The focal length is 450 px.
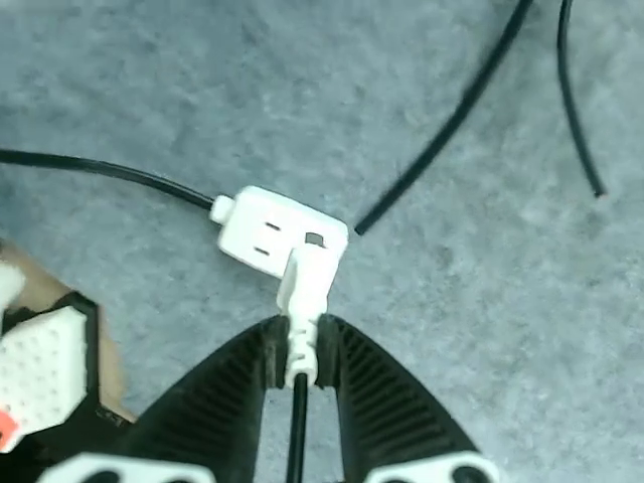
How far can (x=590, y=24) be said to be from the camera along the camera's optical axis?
174 mm

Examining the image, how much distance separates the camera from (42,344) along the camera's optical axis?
20.3 cm

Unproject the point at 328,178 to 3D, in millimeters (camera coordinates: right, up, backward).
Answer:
(-2, 27, -195)

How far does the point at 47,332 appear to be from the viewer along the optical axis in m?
0.202

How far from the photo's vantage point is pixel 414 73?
0.181 m

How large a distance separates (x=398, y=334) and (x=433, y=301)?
2.4cm

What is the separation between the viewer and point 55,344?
0.669ft

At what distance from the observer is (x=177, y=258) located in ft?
0.677

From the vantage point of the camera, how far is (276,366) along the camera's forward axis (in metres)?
0.113

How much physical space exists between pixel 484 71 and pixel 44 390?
237 millimetres

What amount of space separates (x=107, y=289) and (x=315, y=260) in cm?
12.6

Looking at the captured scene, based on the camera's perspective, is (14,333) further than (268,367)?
Yes

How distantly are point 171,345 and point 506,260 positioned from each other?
163 mm

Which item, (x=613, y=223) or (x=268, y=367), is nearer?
(x=268, y=367)

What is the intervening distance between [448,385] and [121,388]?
0.540 ft

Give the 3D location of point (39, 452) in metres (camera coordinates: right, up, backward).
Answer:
(-0.150, -0.107, -0.231)

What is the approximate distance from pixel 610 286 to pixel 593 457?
0.104 meters

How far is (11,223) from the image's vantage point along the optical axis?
0.202 meters

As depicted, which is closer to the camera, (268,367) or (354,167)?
(268,367)

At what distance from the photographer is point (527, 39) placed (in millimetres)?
176

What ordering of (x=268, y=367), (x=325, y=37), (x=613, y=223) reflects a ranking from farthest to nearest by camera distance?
(x=613, y=223) > (x=325, y=37) > (x=268, y=367)

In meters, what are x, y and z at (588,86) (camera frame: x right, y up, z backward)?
(0.101, 0.062, -0.180)

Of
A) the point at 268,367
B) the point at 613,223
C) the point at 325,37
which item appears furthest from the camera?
the point at 613,223
